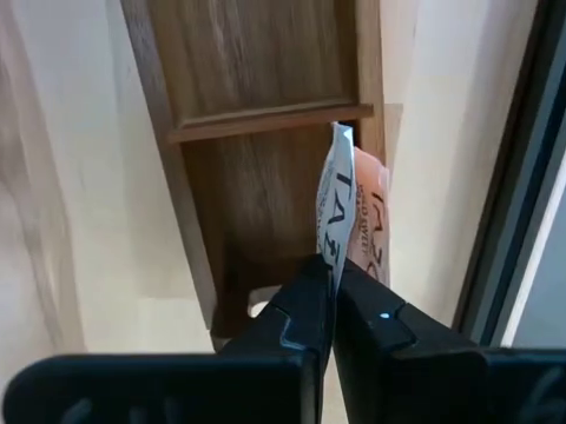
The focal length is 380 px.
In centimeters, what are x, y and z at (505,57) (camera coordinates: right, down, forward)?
(10.2, -7.1, 17.1)

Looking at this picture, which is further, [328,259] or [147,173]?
[147,173]

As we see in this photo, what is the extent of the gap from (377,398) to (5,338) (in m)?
0.23

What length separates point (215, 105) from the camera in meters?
0.16

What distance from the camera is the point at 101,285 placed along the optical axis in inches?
8.18

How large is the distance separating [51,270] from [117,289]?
34 millimetres

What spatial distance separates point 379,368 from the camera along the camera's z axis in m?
0.06

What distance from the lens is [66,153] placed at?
0.593 feet

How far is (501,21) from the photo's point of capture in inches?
6.50

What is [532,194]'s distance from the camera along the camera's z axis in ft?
0.60

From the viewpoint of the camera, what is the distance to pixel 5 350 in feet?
0.72

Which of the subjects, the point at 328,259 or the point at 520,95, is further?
the point at 520,95

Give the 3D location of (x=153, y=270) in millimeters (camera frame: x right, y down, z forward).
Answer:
(-68, 31, 206)

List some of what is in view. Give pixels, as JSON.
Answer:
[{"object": "sachet", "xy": [349, 230]}]

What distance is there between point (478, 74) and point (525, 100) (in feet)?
0.09

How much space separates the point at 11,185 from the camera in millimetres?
185

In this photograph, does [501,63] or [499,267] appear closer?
[501,63]

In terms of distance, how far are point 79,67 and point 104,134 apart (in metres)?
0.03
